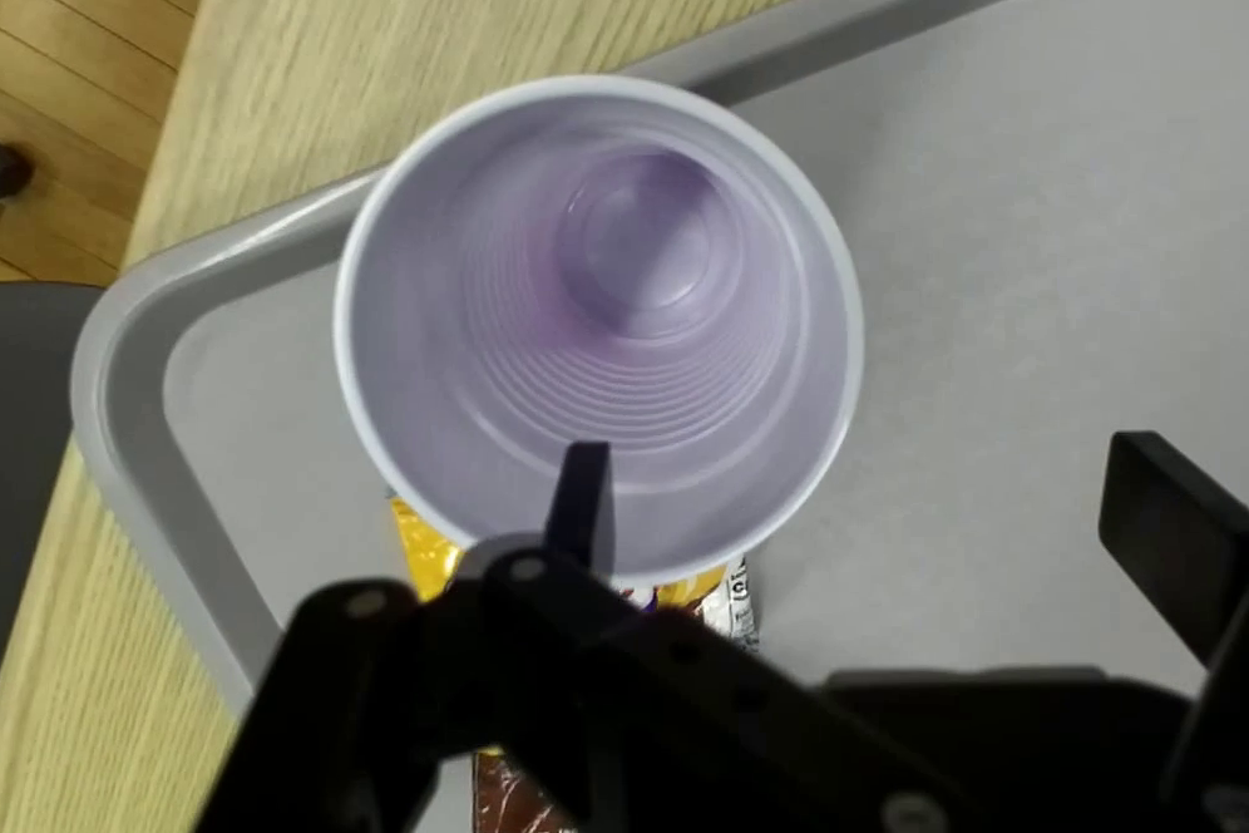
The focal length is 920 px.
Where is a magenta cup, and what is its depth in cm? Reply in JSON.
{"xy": [597, 279], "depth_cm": 27.6}
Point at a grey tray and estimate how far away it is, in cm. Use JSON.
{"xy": [1126, 126], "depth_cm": 26.0}
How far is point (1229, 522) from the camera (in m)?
0.123
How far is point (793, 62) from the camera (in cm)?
25.1
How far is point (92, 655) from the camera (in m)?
0.323
